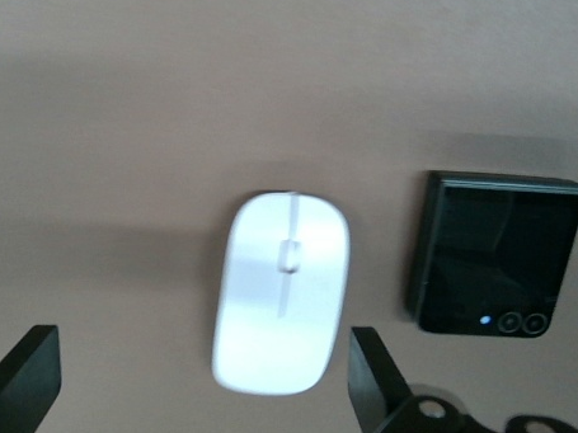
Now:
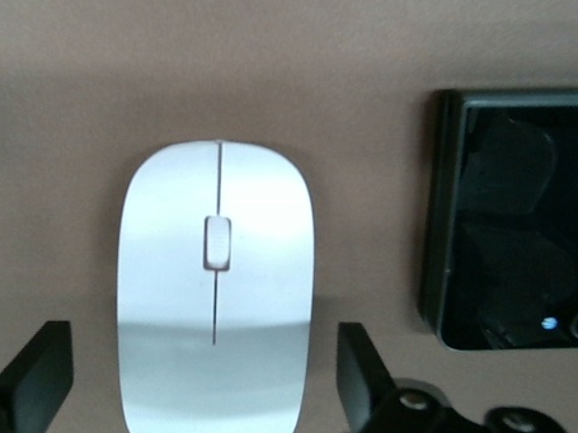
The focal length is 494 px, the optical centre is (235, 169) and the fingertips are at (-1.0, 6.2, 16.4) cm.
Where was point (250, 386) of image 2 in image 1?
[297, 347]
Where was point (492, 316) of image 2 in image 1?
[450, 313]
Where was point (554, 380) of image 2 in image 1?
[486, 357]
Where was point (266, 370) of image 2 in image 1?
[308, 337]
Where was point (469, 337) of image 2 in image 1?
[435, 325]
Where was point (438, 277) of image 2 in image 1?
[418, 286]
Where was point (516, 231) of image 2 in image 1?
[469, 262]
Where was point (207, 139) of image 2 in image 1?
[286, 190]
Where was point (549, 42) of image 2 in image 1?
[498, 147]
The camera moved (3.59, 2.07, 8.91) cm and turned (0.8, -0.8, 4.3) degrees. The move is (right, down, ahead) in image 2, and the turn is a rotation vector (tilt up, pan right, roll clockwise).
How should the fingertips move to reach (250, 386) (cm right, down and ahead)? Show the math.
In image 1: (297, 347)
Lens distortion: small
With the camera's turn undone = (297, 347) rotated by (-0.8, 0.8, -4.3) degrees = (318, 350)
Disparity in x = 318 - 250 = 68 px
Pixels from centre = 318 - 235 = 83 px
Depth = (focal length × move right - pixels from centre × move ahead) / disparity = (494 × 3.59 - 83 × 8.91) / 68 = (1773.46 - 739.53) / 68 = 1033.93 / 68 = 15.2 cm
Right of the camera = (x - centre x) × depth / focal length = (250 - 235) × 15.2 / 494 = 0.5 cm
Down from the camera = (y - centre y) × depth / focal length = (386 - 169) × 15.2 / 494 = 6.7 cm
From the fingertips = (right, down, depth) - fingertips = (0.5, 6.7, 15.2) - (-1.0, 6.2, 16.4) = (1.5, 0.5, -1.2) cm
Would closing now pinch that exact spot? yes
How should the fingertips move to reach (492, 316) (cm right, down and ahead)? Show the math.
In image 1: (450, 313)
Lens distortion: small
With the camera's turn undone = (450, 313) rotated by (-0.8, 0.8, -4.3) degrees = (470, 304)
Disparity in x = 470 - 492 = -22 px
Pixels from centre = 470 - 235 = 235 px
Depth = (focal length × move right - pixels from centre × move ahead) / disparity = (494 × 3.59 - 235 × 8.91) / (-22) = (1773.46 - 2093.85) / (-22) = -320.39 / (-22) = 14.6 cm
Right of the camera = (x - centre x) × depth / focal length = (492 - 235) × 14.6 / 494 = 7.6 cm
Down from the camera = (y - centre y) × depth / focal length = (316 - 169) × 14.6 / 494 = 4.3 cm
From the fingertips = (right, down, depth) - fingertips = (7.6, 4.3, 14.6) - (-1.0, 6.2, 16.4) = (8.6, -1.9, -1.8) cm
Would closing now pinch that exact spot? no
